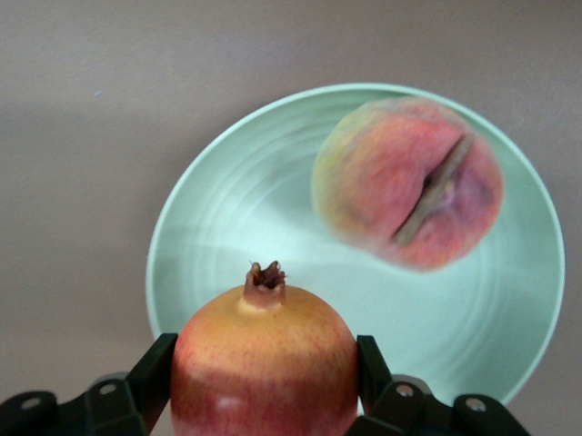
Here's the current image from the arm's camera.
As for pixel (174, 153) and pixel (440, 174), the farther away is pixel (174, 153).
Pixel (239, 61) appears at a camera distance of 19 cm.
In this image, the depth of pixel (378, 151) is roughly 15 cm.
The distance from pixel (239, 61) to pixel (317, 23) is 5 cm.
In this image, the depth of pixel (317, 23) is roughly 18 cm.
